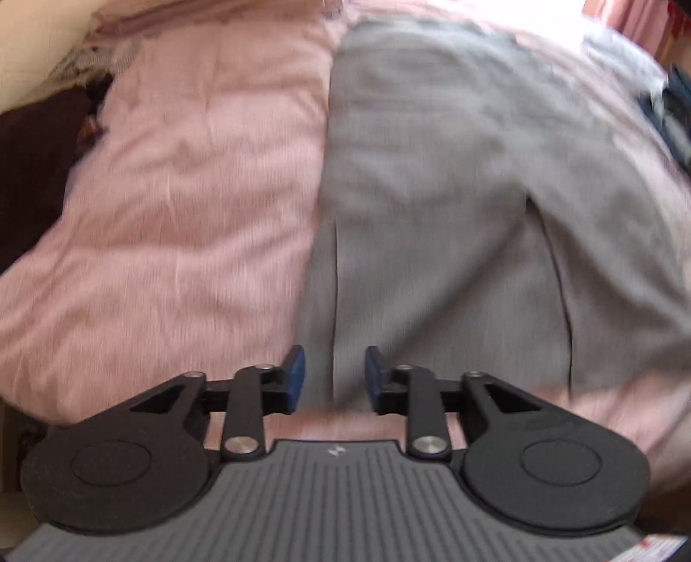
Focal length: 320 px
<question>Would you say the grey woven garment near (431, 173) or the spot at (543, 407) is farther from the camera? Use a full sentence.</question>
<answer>Of the grey woven garment near (431, 173) and the spot at (543, 407), the more distant from the viewpoint is the grey woven garment near (431, 173).</answer>
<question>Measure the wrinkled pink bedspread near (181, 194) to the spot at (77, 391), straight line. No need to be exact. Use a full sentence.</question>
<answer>In the real scene, the wrinkled pink bedspread near (181, 194) and the spot at (77, 391) are separated by 20cm, point to point.</answer>
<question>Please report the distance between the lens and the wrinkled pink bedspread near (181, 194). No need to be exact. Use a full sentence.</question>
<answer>The z-distance from the camera to the wrinkled pink bedspread near (181, 194) is 27cm.</answer>
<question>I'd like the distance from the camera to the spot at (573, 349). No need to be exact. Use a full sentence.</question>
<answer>Seen from the camera, the spot at (573, 349) lies at a depth of 21cm.</answer>
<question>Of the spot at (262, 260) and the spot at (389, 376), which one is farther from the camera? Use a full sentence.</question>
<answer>Of the pair the spot at (389, 376) and the spot at (262, 260), the one farther out is the spot at (262, 260).</answer>
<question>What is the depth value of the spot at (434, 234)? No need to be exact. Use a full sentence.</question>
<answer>The photo places the spot at (434, 234) at a depth of 26cm.</answer>
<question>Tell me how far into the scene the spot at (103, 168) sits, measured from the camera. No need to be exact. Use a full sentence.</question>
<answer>From the viewpoint of this photo, the spot at (103, 168) is 32cm away.</answer>
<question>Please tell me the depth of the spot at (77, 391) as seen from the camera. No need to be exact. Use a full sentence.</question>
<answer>In this image, the depth of the spot at (77, 391) is roughly 19cm.</answer>
